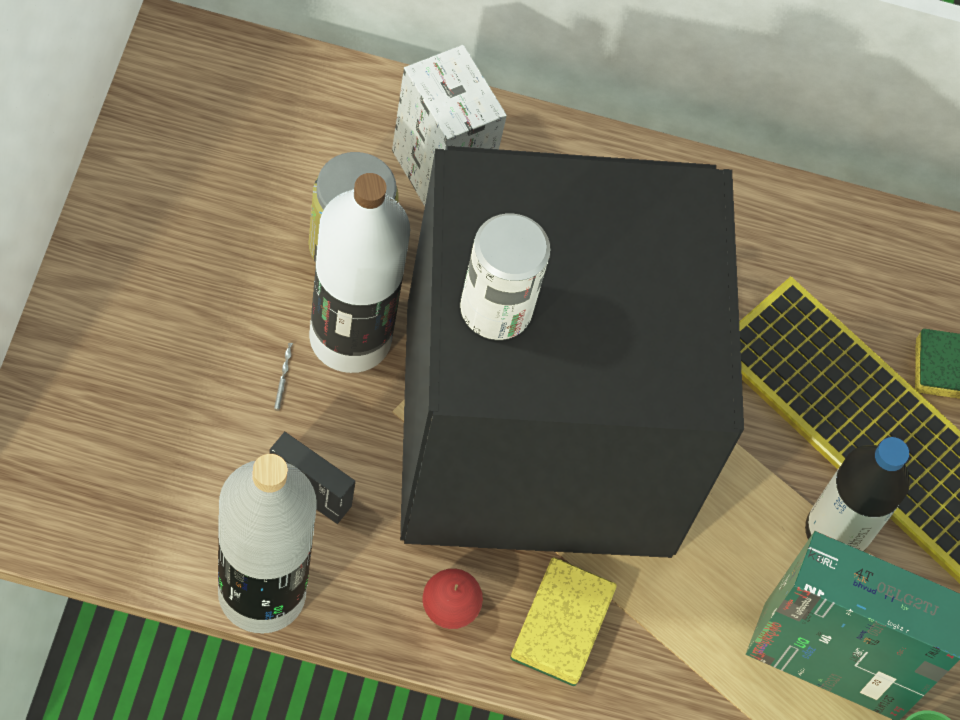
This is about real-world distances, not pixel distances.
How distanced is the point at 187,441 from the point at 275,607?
235 mm

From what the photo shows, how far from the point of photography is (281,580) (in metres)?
2.00

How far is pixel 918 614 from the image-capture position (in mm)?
1993

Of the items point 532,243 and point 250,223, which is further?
point 250,223

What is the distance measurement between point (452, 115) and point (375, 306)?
0.23 m

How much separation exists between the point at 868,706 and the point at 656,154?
26.31 inches

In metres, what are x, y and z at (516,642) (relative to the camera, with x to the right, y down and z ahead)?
(0.036, 0.279, 2.125)

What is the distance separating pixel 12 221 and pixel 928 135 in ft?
3.33

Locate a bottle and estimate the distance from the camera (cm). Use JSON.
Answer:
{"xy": [265, 544], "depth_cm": 191.8}

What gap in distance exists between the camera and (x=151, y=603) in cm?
213.0

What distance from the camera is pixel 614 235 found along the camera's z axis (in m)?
2.00

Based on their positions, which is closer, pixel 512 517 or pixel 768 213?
pixel 512 517

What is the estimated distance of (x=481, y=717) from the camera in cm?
301.4

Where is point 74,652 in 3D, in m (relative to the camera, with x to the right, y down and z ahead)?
(-0.564, 0.407, 2.989)

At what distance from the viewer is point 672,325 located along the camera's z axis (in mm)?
1968

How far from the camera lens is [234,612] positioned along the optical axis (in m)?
2.10

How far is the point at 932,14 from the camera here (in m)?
2.22

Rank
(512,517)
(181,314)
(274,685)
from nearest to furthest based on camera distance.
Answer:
1. (512,517)
2. (181,314)
3. (274,685)
